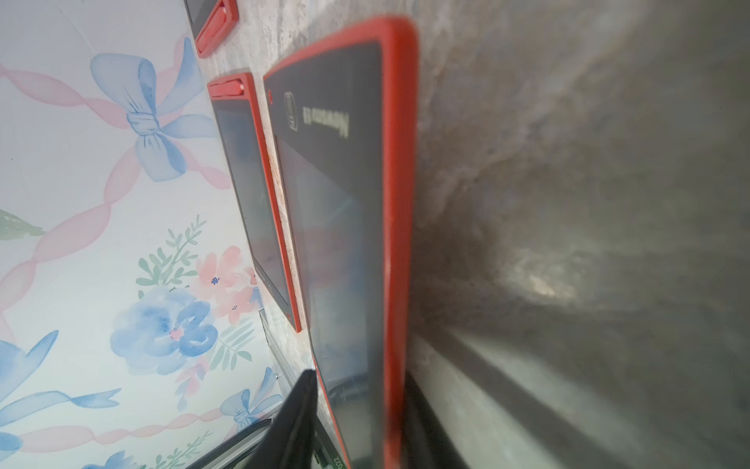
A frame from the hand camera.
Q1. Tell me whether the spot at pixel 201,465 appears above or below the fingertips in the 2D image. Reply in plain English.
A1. In the 2D image, the spot at pixel 201,465 is below the fingertips.

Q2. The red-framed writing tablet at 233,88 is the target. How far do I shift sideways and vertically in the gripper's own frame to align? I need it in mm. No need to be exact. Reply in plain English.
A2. The sideways and vertical offset from the gripper's axis to the red-framed writing tablet at 233,88 is 109 mm to the left and 91 mm up.

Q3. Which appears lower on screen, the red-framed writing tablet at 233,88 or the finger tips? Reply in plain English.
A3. In the photo, the finger tips appear lower than the red-framed writing tablet at 233,88.

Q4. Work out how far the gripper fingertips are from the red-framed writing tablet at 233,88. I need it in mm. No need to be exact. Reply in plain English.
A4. The distance from the fingertips to the red-framed writing tablet at 233,88 is 232 mm.

